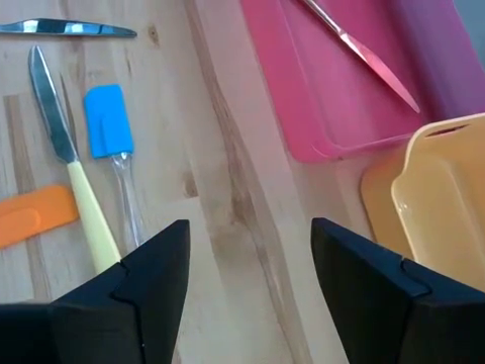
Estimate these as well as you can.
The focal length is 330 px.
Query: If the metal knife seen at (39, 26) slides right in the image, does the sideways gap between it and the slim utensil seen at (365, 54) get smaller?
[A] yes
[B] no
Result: [A] yes
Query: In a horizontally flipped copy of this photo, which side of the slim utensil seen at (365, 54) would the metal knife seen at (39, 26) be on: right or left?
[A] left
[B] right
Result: [B] right
